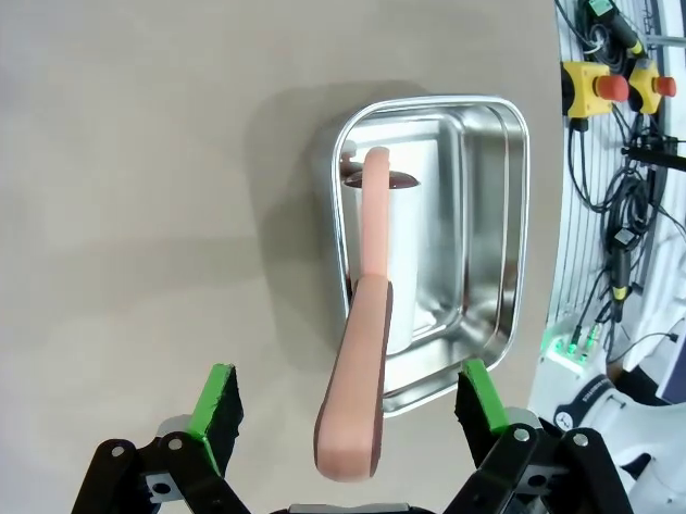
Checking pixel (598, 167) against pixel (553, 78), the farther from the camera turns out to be pixel (598, 167).
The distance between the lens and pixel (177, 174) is 193 millimetres.
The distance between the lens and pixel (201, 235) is 209 millimetres.
